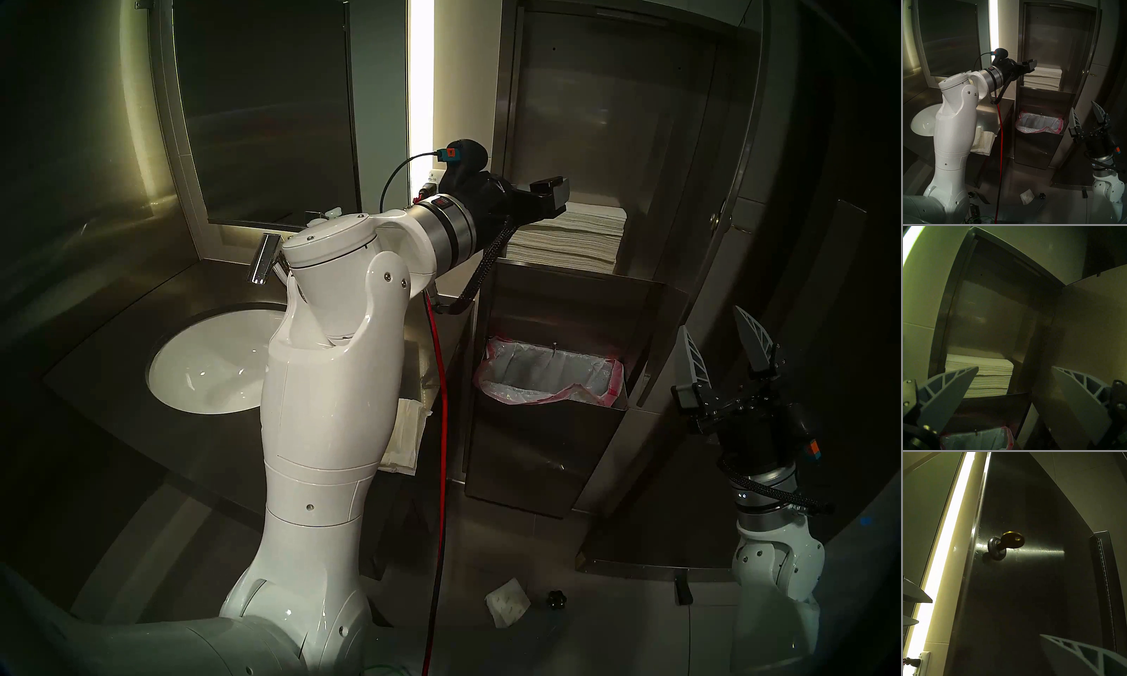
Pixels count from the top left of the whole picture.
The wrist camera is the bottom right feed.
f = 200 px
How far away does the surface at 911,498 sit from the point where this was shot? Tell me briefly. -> The depth is 1.097m.
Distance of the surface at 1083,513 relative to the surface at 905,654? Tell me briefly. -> Just about 0.705m.
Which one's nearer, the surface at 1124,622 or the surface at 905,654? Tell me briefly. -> Closer: the surface at 1124,622
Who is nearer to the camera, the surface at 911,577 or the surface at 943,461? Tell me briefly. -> That's the surface at 911,577.
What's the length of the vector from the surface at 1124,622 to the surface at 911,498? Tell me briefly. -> I get 1.193m.
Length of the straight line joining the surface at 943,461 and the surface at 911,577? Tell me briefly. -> Approximately 0.840m.
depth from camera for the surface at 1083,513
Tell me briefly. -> Maybe 0.627m.
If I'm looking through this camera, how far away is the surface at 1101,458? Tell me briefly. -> Roughly 0.729m.
